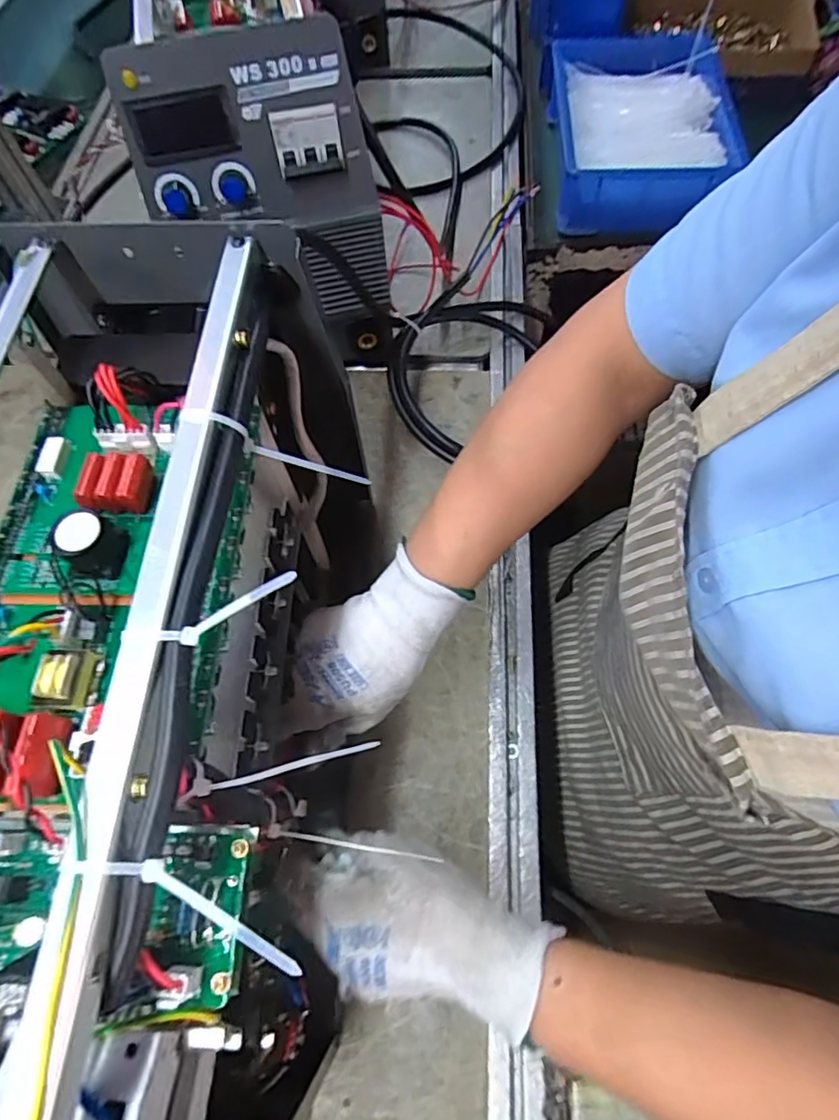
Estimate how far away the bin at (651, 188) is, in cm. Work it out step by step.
Opposite edges: (649, 34), (649, 240)
True span ≈ 27.6 cm
Span in pixels = 240 − 34 = 206 px
Focal length ≈ 570 px
Distance from the camera = focal length × true span / span in pixels = 570 × 27.6 / 206 = 76.4 cm
